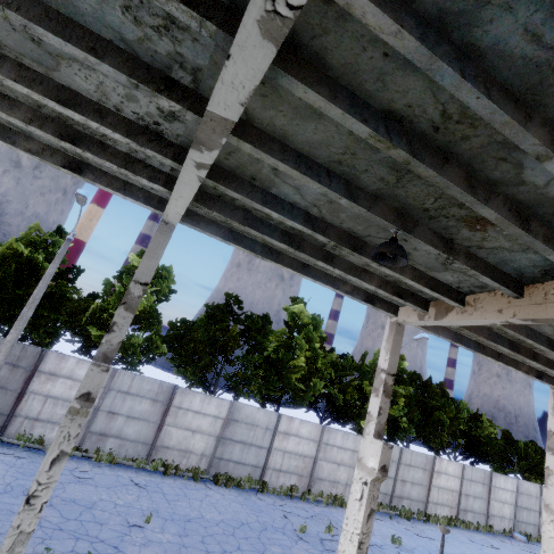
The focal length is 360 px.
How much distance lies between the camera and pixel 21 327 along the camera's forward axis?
16744 millimetres

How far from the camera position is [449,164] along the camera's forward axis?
400 cm

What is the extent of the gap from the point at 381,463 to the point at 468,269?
477cm

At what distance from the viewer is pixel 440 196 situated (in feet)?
15.4

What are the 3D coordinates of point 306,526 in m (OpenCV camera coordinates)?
(1.37, 10.35, 16.14)

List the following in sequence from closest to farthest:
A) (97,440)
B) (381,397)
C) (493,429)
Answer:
(381,397) → (97,440) → (493,429)

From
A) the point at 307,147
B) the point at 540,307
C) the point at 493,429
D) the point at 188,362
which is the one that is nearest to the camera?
the point at 307,147

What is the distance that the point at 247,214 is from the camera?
22.2 ft

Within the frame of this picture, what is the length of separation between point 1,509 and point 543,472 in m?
40.0

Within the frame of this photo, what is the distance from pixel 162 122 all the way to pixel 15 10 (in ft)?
5.83

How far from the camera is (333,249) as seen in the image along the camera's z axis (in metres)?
7.22

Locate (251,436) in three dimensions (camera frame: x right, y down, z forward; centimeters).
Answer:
(-121, 854, 2084)

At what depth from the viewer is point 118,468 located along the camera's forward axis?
57.5ft

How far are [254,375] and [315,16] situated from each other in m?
22.6

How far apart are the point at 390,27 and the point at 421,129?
138 cm

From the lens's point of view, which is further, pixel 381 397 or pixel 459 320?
pixel 381 397

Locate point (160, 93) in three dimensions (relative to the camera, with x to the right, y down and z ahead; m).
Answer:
(-1.30, -2.10, 4.13)

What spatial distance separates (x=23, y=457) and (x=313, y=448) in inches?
546

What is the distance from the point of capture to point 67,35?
3834mm

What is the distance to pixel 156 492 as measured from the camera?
16057mm

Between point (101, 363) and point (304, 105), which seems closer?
point (304, 105)

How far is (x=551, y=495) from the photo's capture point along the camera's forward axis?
1065cm

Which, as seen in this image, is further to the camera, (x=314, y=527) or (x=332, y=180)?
(x=314, y=527)
